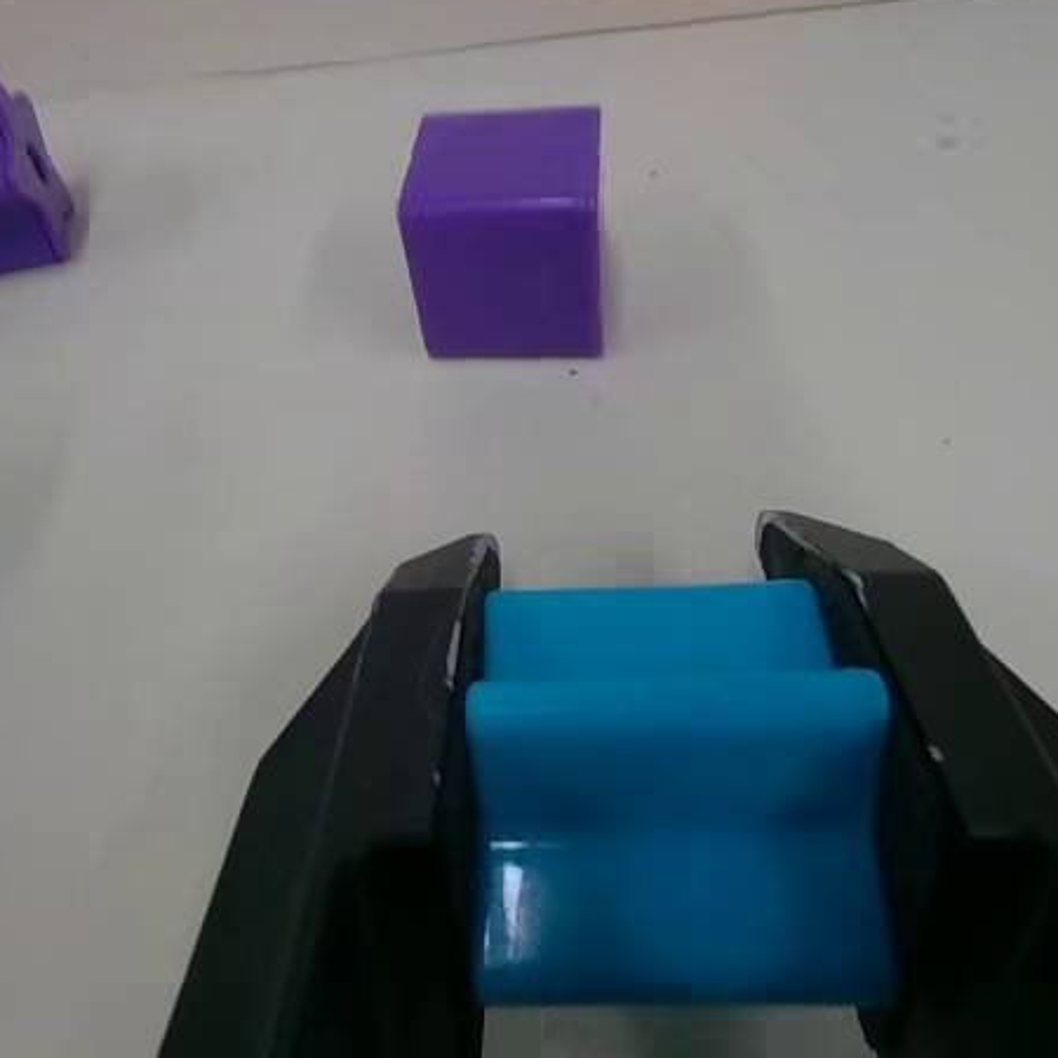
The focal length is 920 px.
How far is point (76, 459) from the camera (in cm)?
15.3
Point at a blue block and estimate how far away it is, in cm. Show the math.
Location: (680, 812)
Endpoints: (675, 589), (690, 1005)
Size in the image = √((690 − 675)² + (1005 − 589)²) = 416 px
Real size ≈ 3.1 cm
Depth = focal length × real size ÷ size in the image = 920 × 3.1 ÷ 416 = 6.9 cm
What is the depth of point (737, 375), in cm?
15.4
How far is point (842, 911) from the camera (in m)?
0.065
